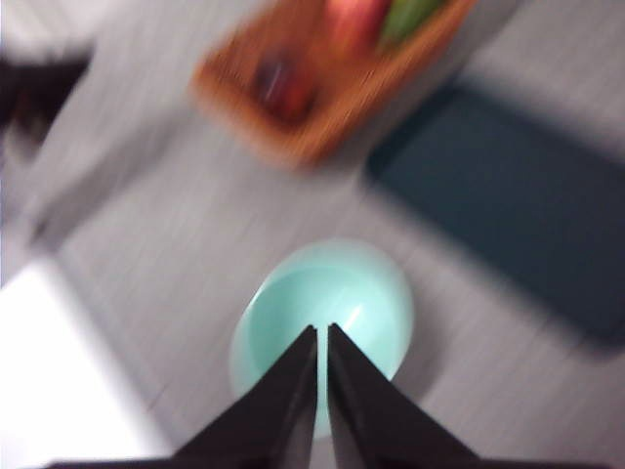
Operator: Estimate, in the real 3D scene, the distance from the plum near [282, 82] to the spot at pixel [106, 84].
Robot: approx. 12.7 in
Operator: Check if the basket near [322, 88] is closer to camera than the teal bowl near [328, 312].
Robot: no
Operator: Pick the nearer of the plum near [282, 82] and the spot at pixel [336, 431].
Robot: the spot at pixel [336, 431]
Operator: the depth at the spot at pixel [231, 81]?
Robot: approx. 20.0 in
